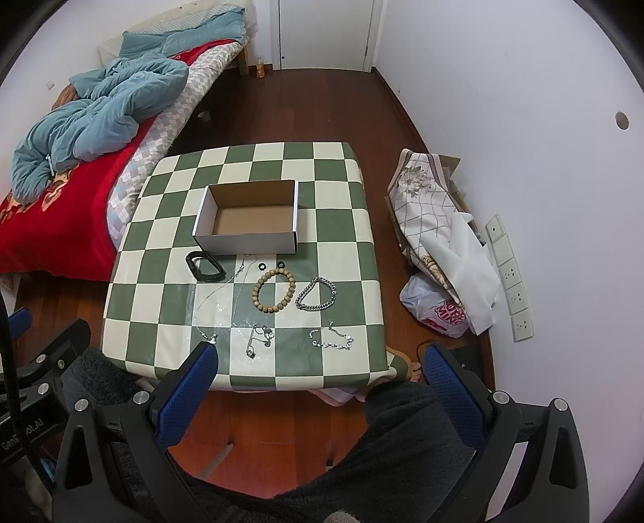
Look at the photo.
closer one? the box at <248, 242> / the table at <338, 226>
The box
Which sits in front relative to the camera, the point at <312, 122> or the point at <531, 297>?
The point at <531, 297>
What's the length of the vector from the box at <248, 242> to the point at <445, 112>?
Approximately 116.2 cm
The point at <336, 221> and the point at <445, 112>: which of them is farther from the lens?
The point at <445, 112>
